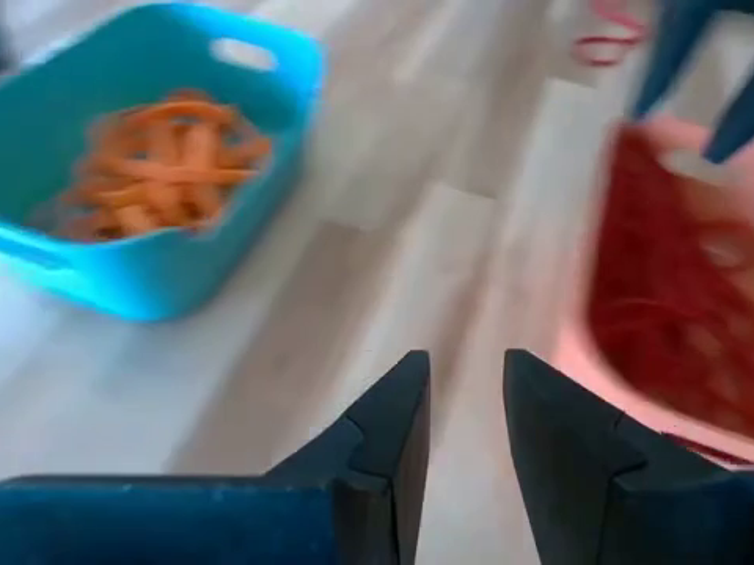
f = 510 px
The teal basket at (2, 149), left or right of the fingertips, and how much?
18.2 centimeters to the left
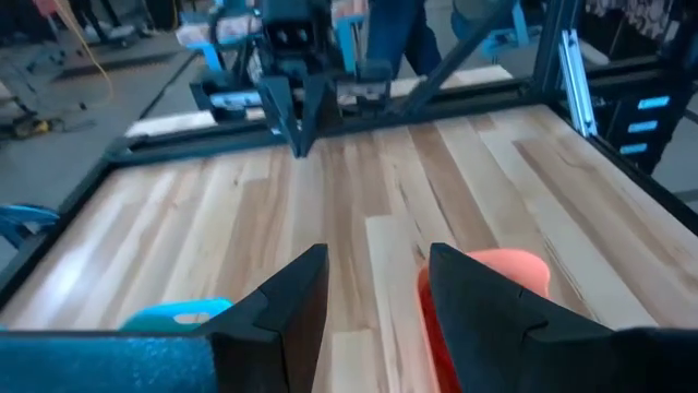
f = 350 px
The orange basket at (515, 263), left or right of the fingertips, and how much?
12.0 centimeters to the right
